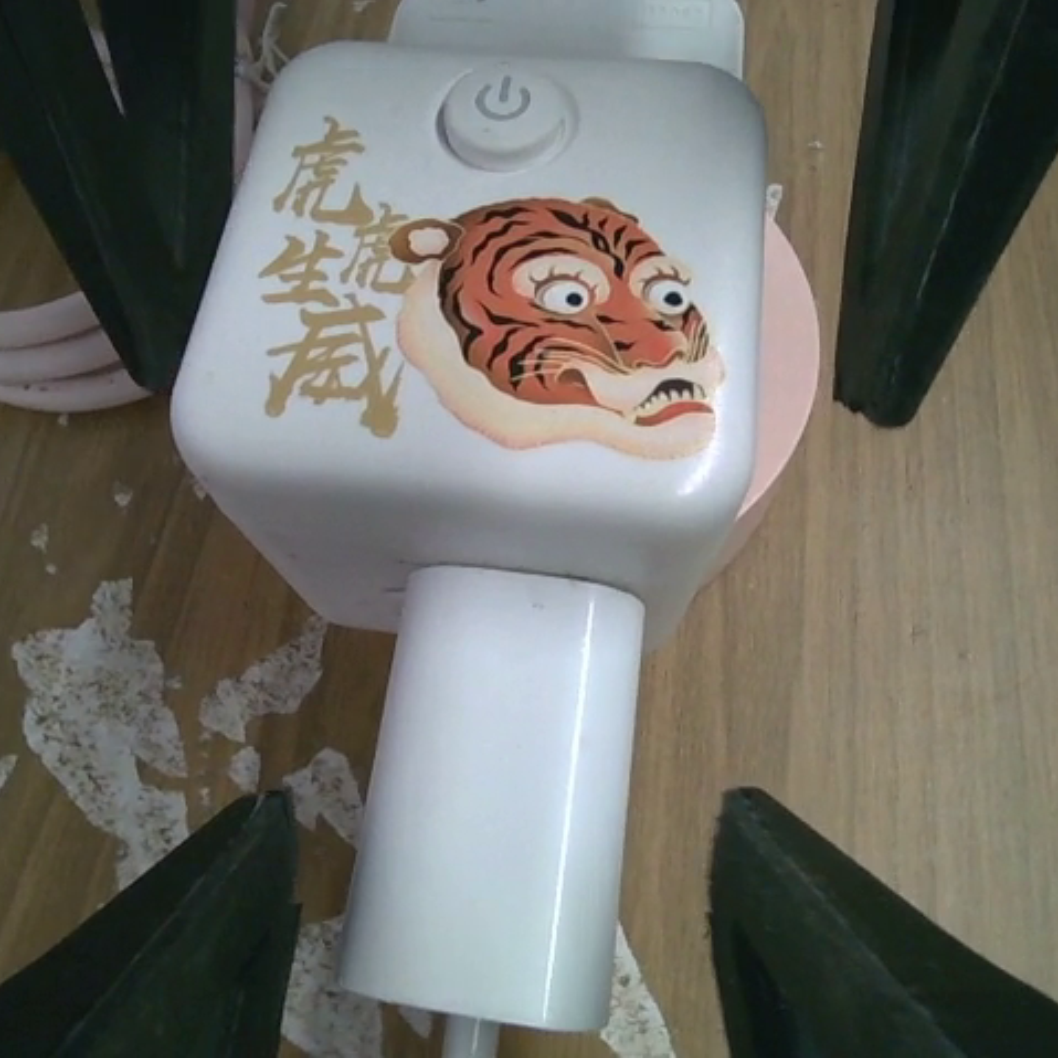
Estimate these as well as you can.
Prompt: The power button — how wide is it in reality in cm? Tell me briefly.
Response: I'd estimate 1.4 centimetres.

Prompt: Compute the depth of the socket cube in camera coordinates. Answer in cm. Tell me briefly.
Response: Looks like 8.2 centimetres.

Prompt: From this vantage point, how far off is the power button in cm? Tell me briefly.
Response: Roughly 8.9 centimetres.

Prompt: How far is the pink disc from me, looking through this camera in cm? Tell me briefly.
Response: Close to 14.5 centimetres.

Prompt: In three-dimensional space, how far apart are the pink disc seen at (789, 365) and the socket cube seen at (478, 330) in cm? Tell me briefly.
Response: About 8.2 centimetres.

